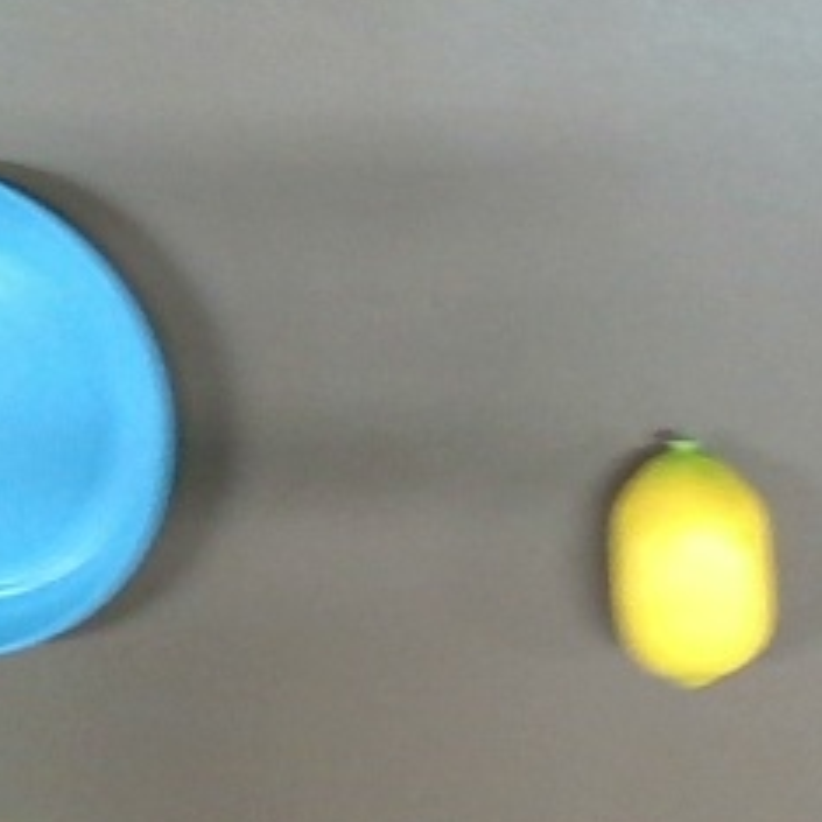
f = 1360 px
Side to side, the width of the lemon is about 59 mm.
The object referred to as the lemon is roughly 90 mm long.
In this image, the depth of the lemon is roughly 478 mm.
